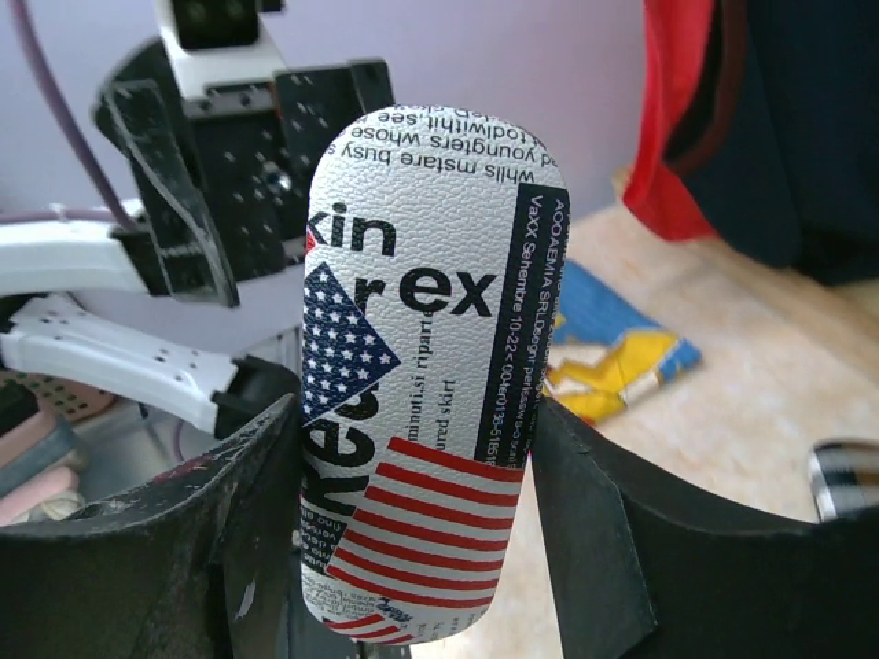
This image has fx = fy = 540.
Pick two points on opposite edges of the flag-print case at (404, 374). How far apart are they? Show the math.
Real size: about 5.6 cm
Edges: (304, 364), (540, 388)
Apparent size = sqrt((540 - 304)^2 + (388 - 364)^2) = 237 px
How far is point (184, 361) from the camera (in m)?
0.507
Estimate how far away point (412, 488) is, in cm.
13.0
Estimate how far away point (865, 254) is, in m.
0.490
